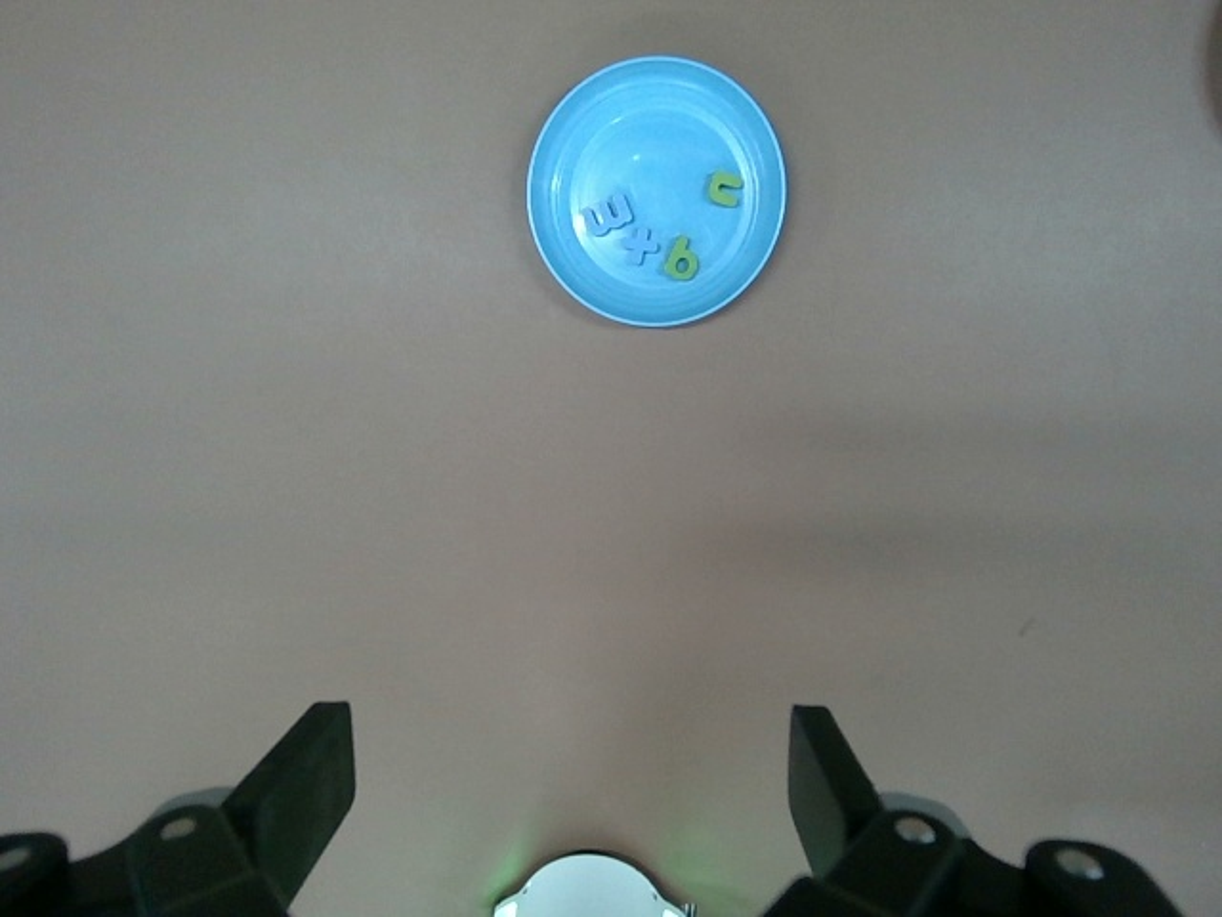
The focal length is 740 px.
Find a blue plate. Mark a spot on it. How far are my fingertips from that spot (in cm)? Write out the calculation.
Where the fingertips would meet: at (570, 746), depth: about 16.4 cm
Blue plate: at (655, 182), depth: about 58.6 cm
Forward = object depth - fingertip depth = 58.6 - 16.4 = 42.2 cm
Right of the fingertips: about 4.1 cm
Down from the fingertips: about -28.8 cm
Total distance = sqrt(forward^2 + right^2 + down^2) = sqrt(42.2^2 + 4.1^2 + (-28.8)^2) = 51.3 cm
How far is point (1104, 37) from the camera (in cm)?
56.0
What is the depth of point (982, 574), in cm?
64.6
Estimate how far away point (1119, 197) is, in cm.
58.2
